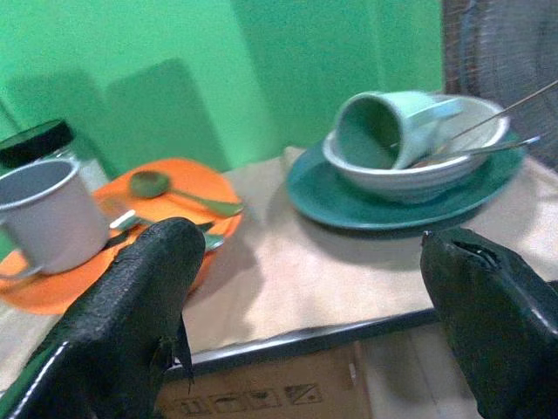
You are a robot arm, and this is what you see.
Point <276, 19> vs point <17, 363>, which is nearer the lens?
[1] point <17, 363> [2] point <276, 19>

1

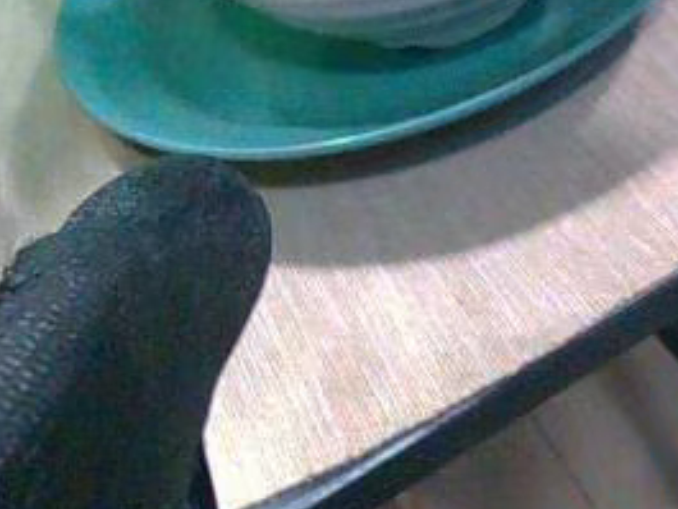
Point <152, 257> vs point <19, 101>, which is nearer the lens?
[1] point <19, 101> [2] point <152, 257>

2

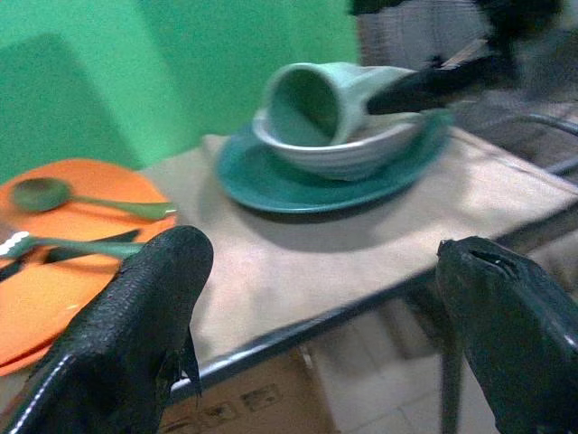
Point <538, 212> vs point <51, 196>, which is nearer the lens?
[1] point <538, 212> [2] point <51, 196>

1

